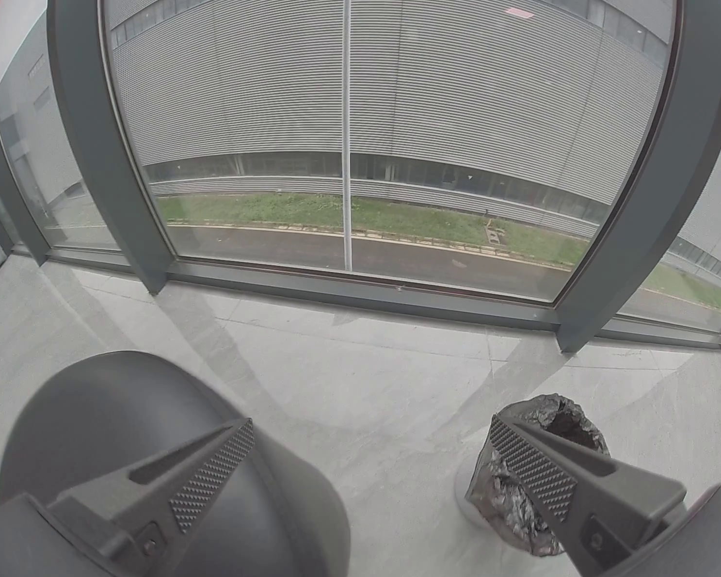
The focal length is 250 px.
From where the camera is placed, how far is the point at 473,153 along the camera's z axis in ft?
1.609

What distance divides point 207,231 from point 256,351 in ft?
1.426

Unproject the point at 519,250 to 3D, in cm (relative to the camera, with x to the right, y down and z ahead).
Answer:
(44.1, -10.8, 62.8)

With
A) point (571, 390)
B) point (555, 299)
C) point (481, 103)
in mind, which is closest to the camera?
point (481, 103)

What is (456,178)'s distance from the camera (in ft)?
1.764

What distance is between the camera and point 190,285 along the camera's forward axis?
2.640ft

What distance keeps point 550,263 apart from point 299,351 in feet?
2.485

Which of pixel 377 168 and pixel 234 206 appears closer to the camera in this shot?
pixel 377 168

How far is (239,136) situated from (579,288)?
3.328 ft

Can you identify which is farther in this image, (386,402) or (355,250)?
(355,250)

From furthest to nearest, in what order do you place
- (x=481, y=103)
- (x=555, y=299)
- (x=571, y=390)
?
(x=555, y=299) > (x=571, y=390) > (x=481, y=103)

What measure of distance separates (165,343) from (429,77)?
96.4 cm

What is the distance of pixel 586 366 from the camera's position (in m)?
0.604

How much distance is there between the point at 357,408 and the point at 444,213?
0.519m

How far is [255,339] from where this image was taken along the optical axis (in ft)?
2.197

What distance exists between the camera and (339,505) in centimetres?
40.2

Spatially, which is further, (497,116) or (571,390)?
(571,390)

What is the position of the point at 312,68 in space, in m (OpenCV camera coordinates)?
(-0.101, -0.455, 0.419)

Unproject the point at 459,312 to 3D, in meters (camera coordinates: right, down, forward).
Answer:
(0.288, 0.068, 0.698)

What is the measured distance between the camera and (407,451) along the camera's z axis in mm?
480

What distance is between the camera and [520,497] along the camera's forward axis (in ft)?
0.789

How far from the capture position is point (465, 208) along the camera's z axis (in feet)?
1.911

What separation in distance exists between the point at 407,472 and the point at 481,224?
61.0 cm
